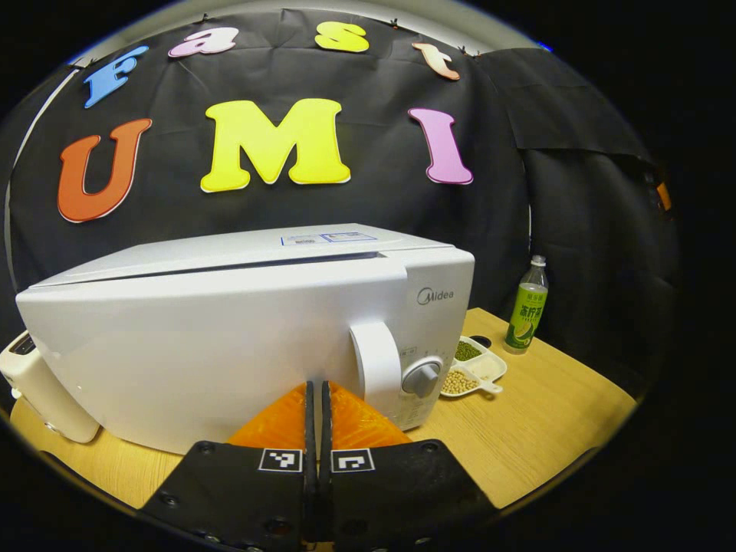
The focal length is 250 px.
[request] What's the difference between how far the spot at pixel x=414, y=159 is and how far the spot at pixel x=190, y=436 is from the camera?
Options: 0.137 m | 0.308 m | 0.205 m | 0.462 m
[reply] 0.462 m
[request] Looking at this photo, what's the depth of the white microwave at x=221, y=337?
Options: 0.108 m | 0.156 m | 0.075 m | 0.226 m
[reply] 0.108 m
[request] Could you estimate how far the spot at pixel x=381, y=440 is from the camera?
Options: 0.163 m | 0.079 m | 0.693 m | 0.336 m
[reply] 0.079 m
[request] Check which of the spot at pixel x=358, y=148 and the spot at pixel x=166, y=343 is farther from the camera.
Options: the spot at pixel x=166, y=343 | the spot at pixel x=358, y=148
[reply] the spot at pixel x=358, y=148
